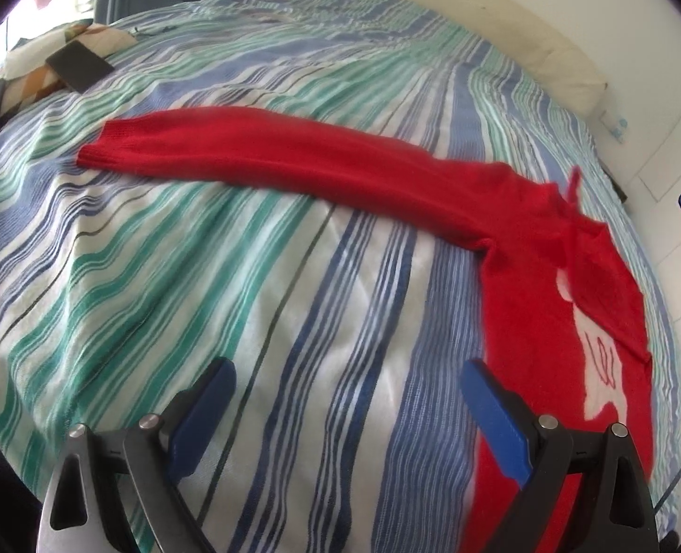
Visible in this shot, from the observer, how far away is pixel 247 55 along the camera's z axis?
314mm

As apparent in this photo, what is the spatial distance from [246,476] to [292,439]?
2.7cm

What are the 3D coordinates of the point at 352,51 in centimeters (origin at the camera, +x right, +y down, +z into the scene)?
(2.2, -43.1, 43.5)

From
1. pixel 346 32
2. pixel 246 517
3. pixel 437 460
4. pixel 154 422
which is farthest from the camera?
pixel 346 32

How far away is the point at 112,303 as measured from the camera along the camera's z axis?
0.362 feet

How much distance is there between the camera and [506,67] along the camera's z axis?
3.046 feet

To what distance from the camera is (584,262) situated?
24.9 cm

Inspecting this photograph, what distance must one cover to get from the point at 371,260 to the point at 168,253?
0.389 ft

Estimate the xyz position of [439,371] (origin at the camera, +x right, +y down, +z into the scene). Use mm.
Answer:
(56, 53, 151)

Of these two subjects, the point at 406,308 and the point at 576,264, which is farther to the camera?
the point at 576,264

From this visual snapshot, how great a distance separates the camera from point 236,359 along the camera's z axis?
0.12m

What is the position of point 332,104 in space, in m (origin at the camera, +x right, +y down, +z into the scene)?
(-0.009, -0.178, 0.265)

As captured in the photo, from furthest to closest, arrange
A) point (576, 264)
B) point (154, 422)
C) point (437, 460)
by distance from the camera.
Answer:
1. point (576, 264)
2. point (437, 460)
3. point (154, 422)

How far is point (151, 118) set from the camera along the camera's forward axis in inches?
7.23

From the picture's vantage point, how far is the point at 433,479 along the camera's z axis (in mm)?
116

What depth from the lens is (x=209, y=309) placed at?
0.13 meters

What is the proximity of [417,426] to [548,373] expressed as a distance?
114mm

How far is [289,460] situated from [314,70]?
0.40 m

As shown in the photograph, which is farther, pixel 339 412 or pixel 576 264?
pixel 576 264

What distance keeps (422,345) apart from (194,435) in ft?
0.41

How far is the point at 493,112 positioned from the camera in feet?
1.59

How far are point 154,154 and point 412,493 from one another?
0.865ft
